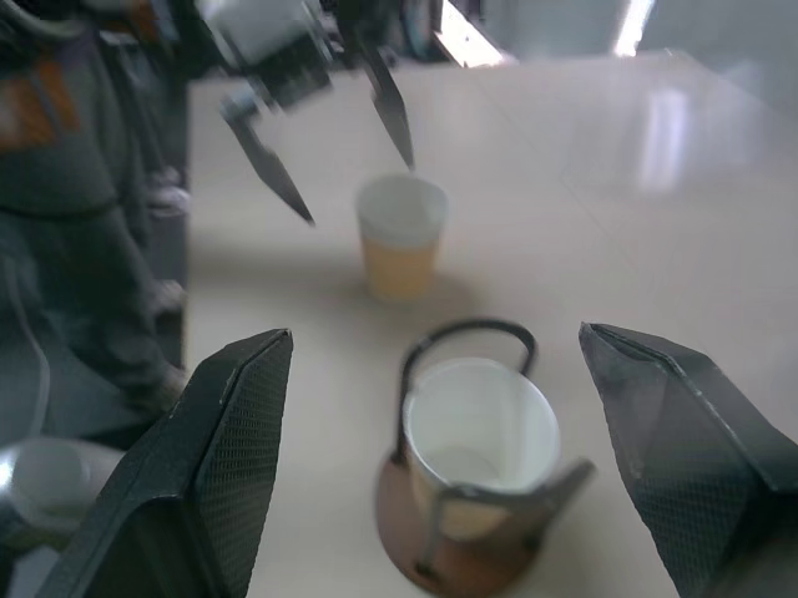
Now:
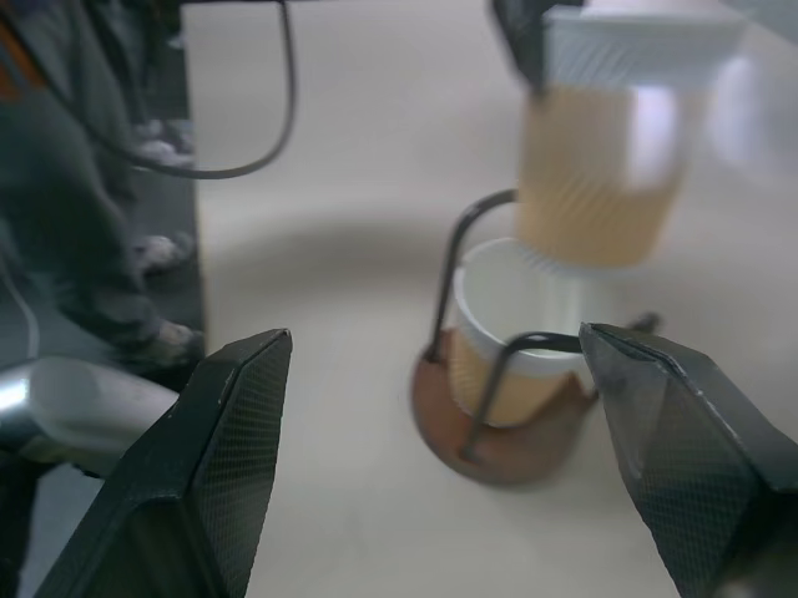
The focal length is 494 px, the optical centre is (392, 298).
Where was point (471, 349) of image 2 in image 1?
[422, 478]
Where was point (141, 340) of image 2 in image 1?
[147, 384]
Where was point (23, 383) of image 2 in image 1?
[8, 466]
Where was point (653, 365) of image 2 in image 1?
on the gripper
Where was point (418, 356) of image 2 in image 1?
[384, 457]
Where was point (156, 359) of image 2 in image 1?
[161, 405]
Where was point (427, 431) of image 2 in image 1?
[387, 541]
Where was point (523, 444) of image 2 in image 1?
[482, 557]
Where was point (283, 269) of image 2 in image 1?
hidden
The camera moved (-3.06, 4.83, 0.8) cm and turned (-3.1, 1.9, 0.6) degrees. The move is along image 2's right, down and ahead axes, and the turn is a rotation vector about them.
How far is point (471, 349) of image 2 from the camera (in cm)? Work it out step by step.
Same point in image 1: (422, 478)
Lens distortion: small
Without the rotation = (422, 478) rotated by (3.1, -1.9, -0.6) degrees = (407, 448)
Parallax in y = 448 − 349 = 99 px
Pixels from centre = 448 − 298 = 150 px
Depth = (focal length × move down − pixels from centre × move ahead) ÷ parallax = (494 × 4.83 − 150 × 0.8) ÷ 99 = (2386.02 − 120) ÷ 99 = 2266.02 ÷ 99 = 22.9 cm
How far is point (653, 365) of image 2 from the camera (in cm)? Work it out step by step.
Same point in image 1: it moves with the camera, so can't triangulate
Estimated depth ≈ 7.5 cm
